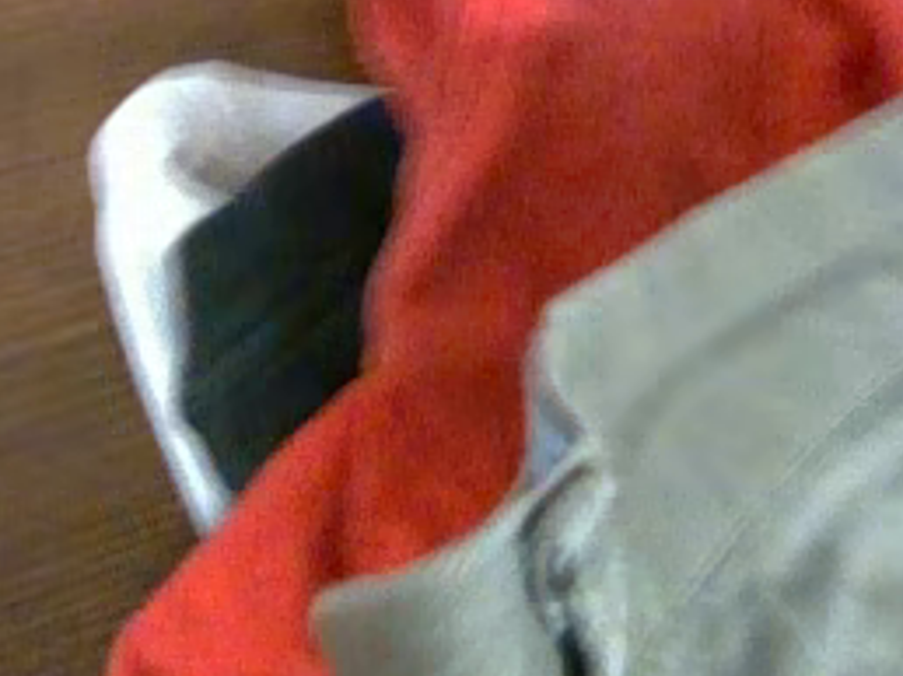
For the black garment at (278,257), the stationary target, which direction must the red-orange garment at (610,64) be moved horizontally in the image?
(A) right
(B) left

(B) left

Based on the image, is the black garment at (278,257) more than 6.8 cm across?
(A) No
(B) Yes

(A) No

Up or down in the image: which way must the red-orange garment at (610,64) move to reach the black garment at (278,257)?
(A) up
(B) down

(B) down

